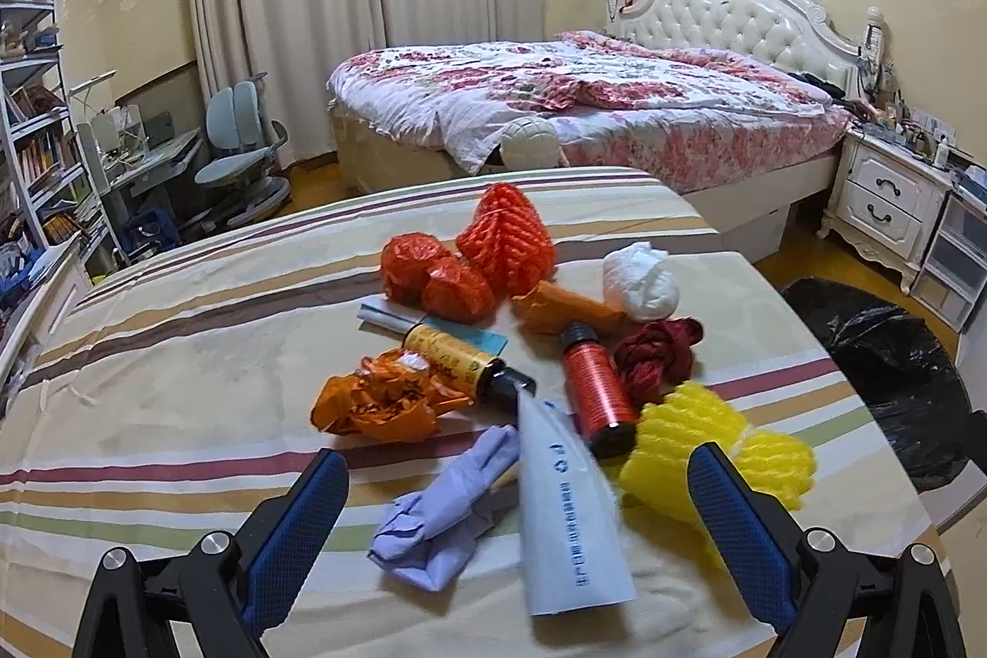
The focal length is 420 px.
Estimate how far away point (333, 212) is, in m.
0.39
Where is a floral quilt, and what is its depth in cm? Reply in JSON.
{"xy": [696, 116], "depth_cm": 79.3}
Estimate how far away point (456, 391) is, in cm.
19.6
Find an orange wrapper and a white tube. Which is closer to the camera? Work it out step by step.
Orange wrapper: at (547, 309), depth ≈ 21.8 cm
White tube: at (574, 564), depth ≈ 12.1 cm
Comparison: 12.1 < 21.8
Closer: white tube
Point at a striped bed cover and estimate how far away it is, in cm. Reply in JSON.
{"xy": [160, 415], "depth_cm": 19.7}
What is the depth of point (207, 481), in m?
0.17
